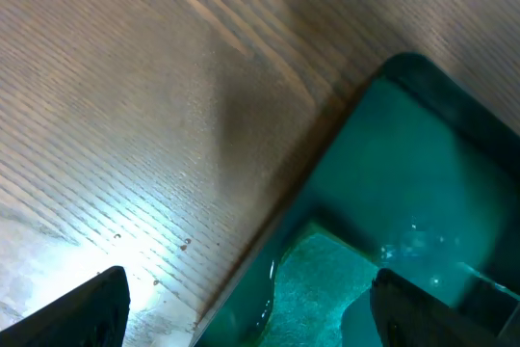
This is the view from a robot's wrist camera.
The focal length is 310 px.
The gripper needs to line up with the dark green rectangular plastic tray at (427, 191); what side-to-side move does that take?
A) right by 14.4 centimeters B) left by 14.4 centimeters
A) right by 14.4 centimeters
Tell me whether the jaws would still fall short of the dark green rectangular plastic tray once pushed 11 centimeters along their axis.
A) No B) Yes
B) Yes
